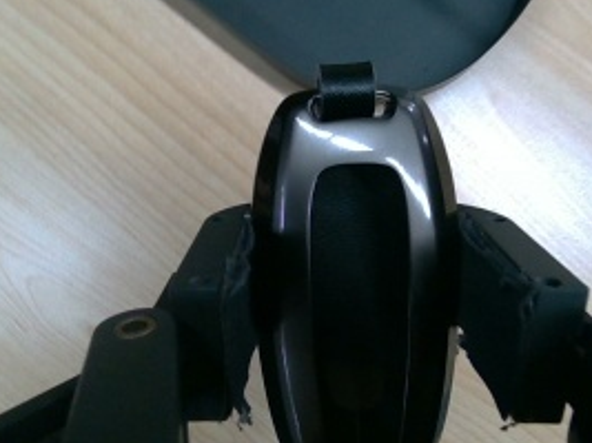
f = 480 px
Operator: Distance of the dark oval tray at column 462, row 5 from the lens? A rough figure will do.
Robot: 24 cm
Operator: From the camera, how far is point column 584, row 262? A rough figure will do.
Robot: 24 cm
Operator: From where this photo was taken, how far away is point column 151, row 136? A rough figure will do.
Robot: 26 cm
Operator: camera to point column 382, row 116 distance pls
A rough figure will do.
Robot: 9 cm
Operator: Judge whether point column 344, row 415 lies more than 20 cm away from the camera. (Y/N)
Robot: N
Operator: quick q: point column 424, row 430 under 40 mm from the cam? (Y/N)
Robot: N
